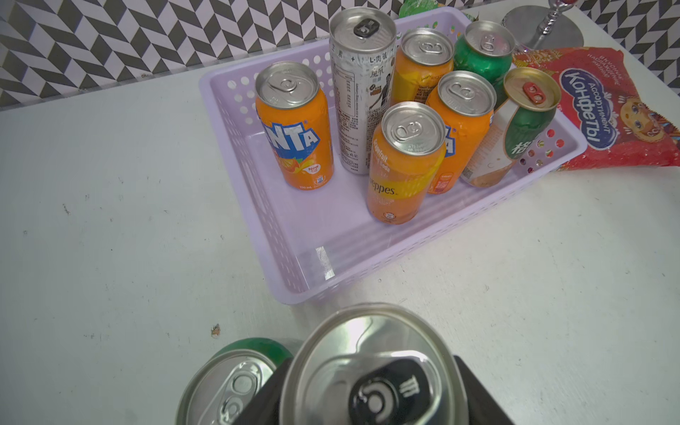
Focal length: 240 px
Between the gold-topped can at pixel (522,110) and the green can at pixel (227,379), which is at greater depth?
the gold-topped can
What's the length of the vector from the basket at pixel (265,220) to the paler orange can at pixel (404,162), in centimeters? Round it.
13 cm
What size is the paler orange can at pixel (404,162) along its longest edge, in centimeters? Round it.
12 cm
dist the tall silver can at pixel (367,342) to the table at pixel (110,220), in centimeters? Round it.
35 cm
